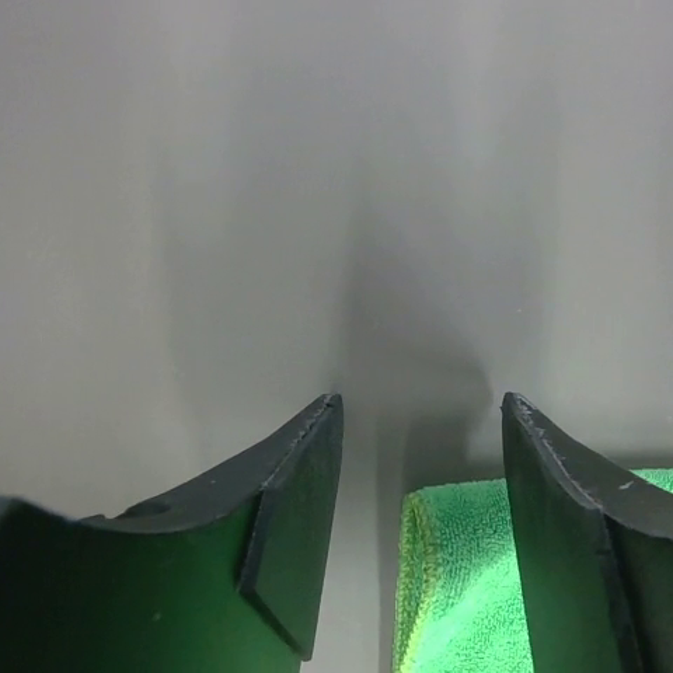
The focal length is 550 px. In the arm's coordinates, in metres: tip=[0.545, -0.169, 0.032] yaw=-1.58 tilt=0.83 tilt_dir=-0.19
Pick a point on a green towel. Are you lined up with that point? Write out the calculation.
Green towel: pixel (460, 610)
Going straight down, the gripper lands at: (415, 403)
Gap right in the picture: about 0.012 m
Gap up in the picture: about -0.061 m
Picture right, in the arm's axes = (cos(yaw), sin(yaw)) = (cos(-1.58), sin(-1.58)) = (-0.009, -1.000)
Picture up, in the arm's axes = (-sin(yaw), cos(yaw)) = (1.000, -0.009)
Move = gap right * picture right + gap up * picture up = 0.012 * (-0.009, -1.000) + (-0.061) * (1.000, -0.009) = (-0.061, -0.011) m
New position = tip + move = (0.545, -0.169) + (-0.061, -0.011) = (0.484, -0.180) m
Length of the move = sqrt((-0.061)^2 + (-0.011)^2) = 0.062 m
Lined up (within 0.02 m)? 0.062 >= 0.02, so no
